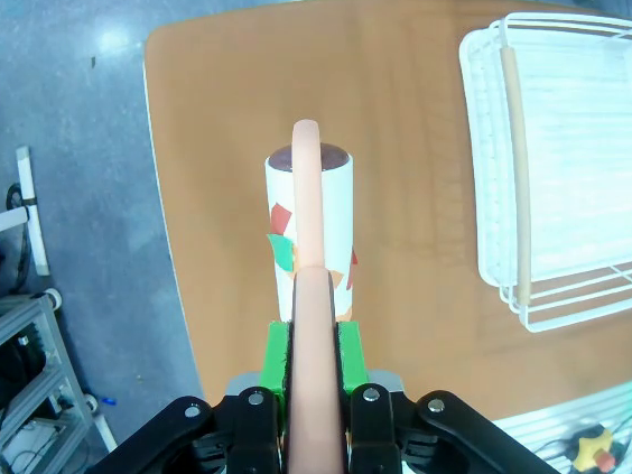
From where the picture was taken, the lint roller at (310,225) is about 15.4 cm away.
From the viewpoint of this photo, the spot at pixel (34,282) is 136.4 cm away.
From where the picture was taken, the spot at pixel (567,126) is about 43.8 cm away.
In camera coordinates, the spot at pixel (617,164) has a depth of 44.7 cm.
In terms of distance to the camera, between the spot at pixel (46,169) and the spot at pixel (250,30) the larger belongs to the spot at pixel (46,169).
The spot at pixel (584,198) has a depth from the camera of 45.9 cm.
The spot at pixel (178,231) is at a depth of 47.5 cm.
